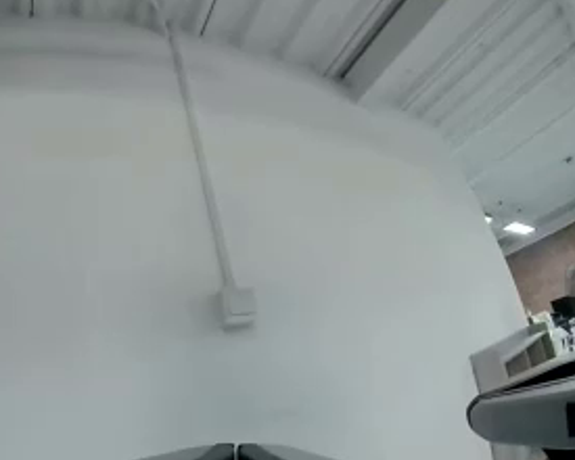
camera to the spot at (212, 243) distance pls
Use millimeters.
783
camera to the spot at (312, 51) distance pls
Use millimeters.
1554
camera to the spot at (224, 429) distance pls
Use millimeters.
565
